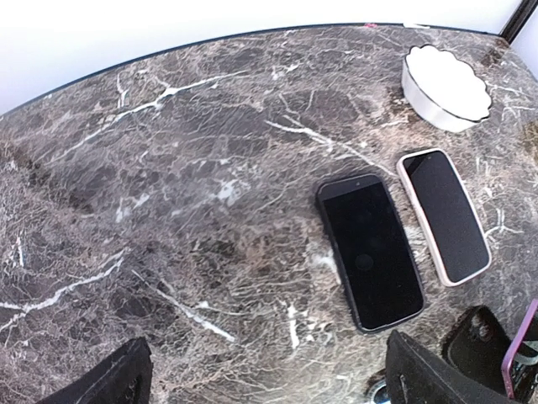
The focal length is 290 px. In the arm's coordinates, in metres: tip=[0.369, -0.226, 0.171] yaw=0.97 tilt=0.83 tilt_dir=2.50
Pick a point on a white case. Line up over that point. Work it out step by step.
White case: at (404, 177)
Where the gripper would land: (262, 335)
Offset right in the image: about 0.154 m
Offset up in the image: about 0.148 m
Image right, in the arm's axes = (cos(yaw), sin(yaw)) = (cos(0.97), sin(0.97)) = (0.565, 0.825)
Image up, in the arm's axes = (-sin(yaw), cos(yaw)) = (-0.825, 0.565)
Move = offset right * image right + offset up * image up = 0.154 * (0.565, 0.825) + 0.148 * (-0.825, 0.565) = (-0.035, 0.211) m
Target = tip + move = (0.369, -0.226) + (-0.035, 0.211) = (0.334, -0.015) m
Distance to move = sqrt((-0.035)^2 + 0.211^2) = 0.214 m
Already lined up (within 0.02 m)? 0.214 >= 0.02, so no
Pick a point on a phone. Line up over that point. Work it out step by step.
Phone: at (376, 265)
Where the gripper would land: (262, 335)
Offset right in the image: about 0.105 m
Offset up in the image: about 0.057 m
Image right, in the arm's axes = (cos(yaw), sin(yaw)) = (cos(0.97), sin(0.97)) = (0.565, 0.825)
Image up, in the arm's axes = (-sin(yaw), cos(yaw)) = (-0.825, 0.565)
Move = offset right * image right + offset up * image up = 0.105 * (0.565, 0.825) + 0.057 * (-0.825, 0.565) = (0.012, 0.119) m
Target = tip + move = (0.369, -0.226) + (0.012, 0.119) = (0.381, -0.107) m
Distance to move = sqrt(0.012^2 + 0.119^2) = 0.120 m
Already lined up (within 0.02 m)? 0.120 >= 0.02, so no
